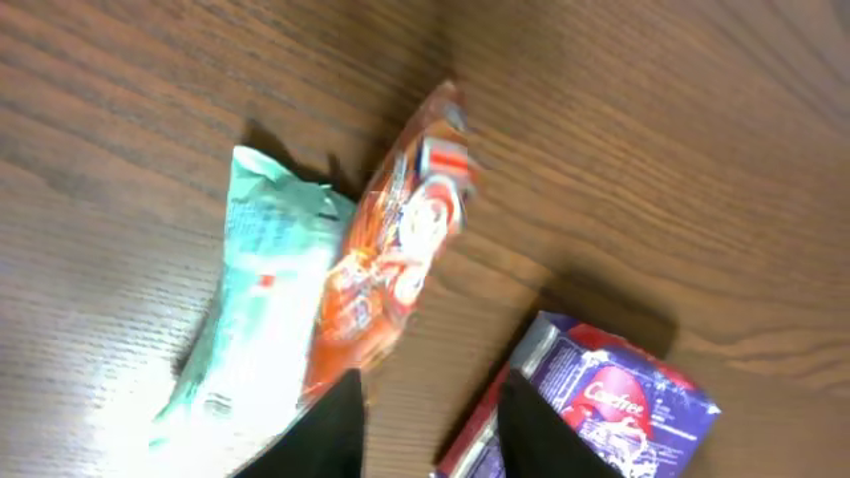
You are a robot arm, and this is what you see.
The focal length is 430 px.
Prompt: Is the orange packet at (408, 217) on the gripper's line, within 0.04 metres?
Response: Yes.

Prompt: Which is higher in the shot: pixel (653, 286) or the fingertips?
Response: Pixel (653, 286).

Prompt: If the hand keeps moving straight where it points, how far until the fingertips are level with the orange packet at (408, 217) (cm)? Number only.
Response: 5.9

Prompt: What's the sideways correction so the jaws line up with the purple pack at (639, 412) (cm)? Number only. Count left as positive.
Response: -10.9

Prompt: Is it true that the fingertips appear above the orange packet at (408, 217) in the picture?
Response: No.

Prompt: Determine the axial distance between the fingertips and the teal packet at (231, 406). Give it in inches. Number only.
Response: 2.1

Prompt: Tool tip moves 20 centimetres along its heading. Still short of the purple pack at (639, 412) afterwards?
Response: No.

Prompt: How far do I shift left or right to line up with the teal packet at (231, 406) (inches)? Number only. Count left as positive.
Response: +3.0

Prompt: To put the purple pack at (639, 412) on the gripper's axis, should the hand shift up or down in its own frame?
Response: down

